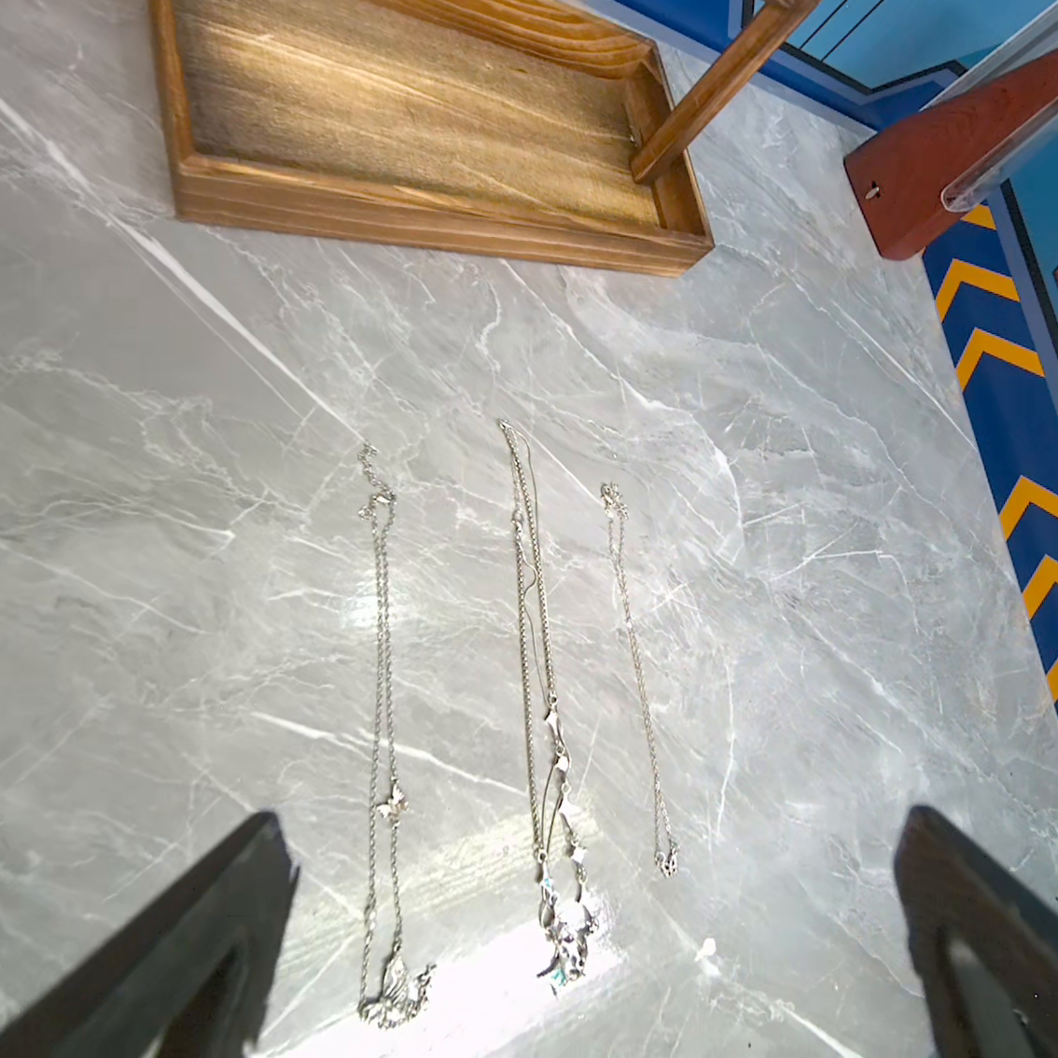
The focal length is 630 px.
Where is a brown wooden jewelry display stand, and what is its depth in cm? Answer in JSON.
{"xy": [402, 104], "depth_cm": 34.9}
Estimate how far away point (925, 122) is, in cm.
57.4
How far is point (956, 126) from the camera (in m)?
0.557
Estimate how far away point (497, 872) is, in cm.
27.4
